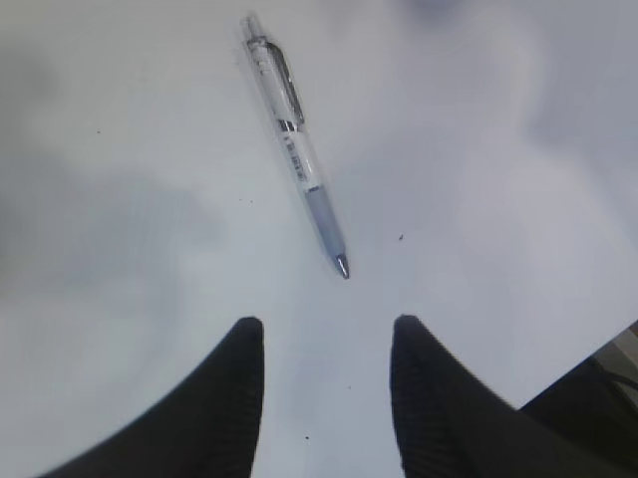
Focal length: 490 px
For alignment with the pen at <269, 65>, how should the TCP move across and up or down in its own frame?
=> Shift 2.9 cm left and 5.7 cm up.
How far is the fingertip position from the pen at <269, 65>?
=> Estimated at 17.9 cm.
